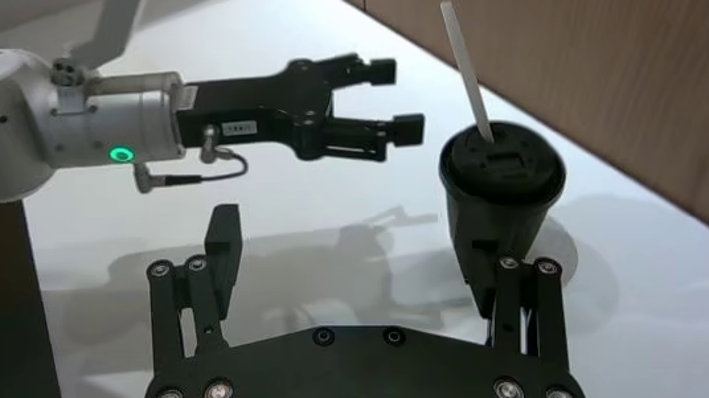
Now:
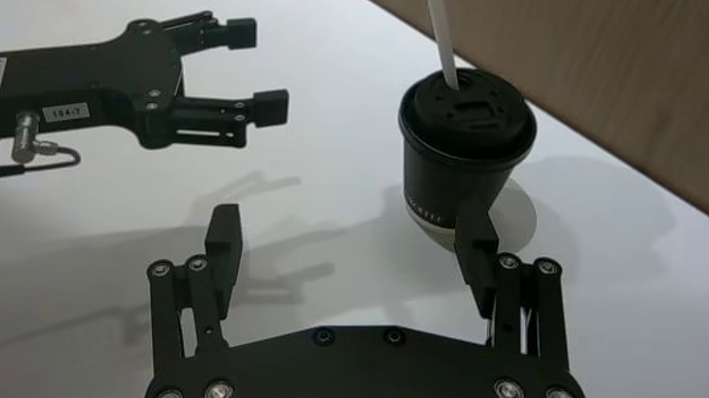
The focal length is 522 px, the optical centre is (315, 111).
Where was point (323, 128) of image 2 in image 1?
[378, 173]
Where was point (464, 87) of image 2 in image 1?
[499, 140]
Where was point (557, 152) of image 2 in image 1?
[601, 194]
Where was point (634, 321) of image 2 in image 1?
[673, 360]
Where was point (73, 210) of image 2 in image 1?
[164, 246]
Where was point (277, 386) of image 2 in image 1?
on the gripper
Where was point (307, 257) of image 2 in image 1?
[362, 290]
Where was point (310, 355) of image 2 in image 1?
on the gripper
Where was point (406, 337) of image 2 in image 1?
on the gripper
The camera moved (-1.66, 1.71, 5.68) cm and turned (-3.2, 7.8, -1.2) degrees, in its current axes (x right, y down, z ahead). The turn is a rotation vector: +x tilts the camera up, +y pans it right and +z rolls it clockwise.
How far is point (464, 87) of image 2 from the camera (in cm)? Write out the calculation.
Match in image 1: (499, 140)
Lens distortion: small
Corrected for the turn = (499, 140) rotated by (3.2, -7.8, 1.2) degrees = (422, 113)
Parallax in x = 422 - 464 = -42 px
Pixels from centre = 422 - 315 = 107 px
Depth = (focal length × move right - pixels from centre × move ahead) / parallax = (522 × (-1.66) - 107 × 5.68) / (-42) = (-866.52 - 607.76) / (-42) = -1474.28 / (-42) = 35.1 cm
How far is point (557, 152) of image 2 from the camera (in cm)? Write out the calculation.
Match in image 1: (601, 194)
Lens distortion: small
Corrected for the turn = (601, 194) rotated by (3.2, -7.8, 1.2) degrees = (512, 165)
Parallax in x = 512 - 557 = -45 px
Pixels from centre = 512 - 315 = 197 px
Depth = (focal length × move right - pixels from centre × move ahead) / parallax = (522 × (-1.66) - 197 × 5.68) / (-45) = (-866.52 - 1118.96) / (-45) = -1985.48 / (-45) = 44.1 cm
